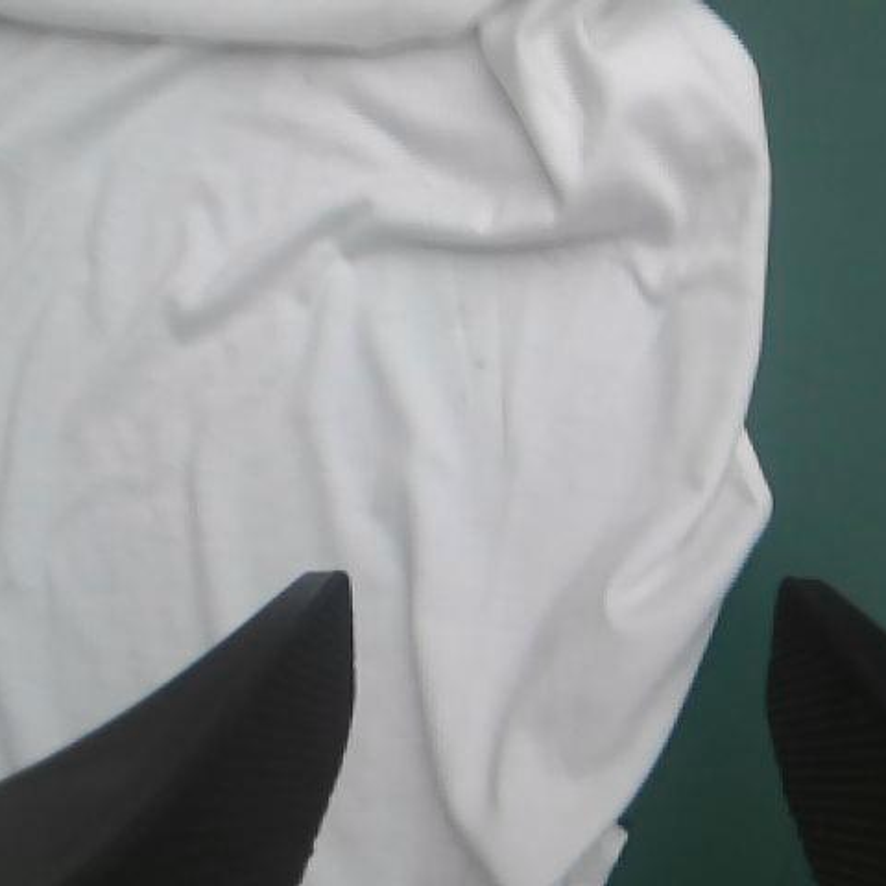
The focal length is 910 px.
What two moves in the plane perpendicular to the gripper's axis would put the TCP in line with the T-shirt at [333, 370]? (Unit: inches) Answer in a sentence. The gripper should go 3.5 in left and 1.7 in down.
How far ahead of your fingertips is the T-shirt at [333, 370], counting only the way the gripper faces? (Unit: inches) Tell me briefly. Still 9.5 in.
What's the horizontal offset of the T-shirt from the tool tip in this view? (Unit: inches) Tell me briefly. About 3.5 in left.
